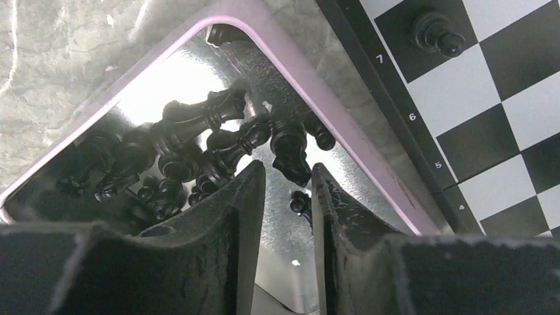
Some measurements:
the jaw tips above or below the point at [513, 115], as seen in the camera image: Below
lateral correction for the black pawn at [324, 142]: Right by 1.7 cm
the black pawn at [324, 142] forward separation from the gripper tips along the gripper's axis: 1.4 cm
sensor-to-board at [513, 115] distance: 15.5 cm
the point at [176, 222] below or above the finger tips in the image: Below
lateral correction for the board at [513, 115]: Right
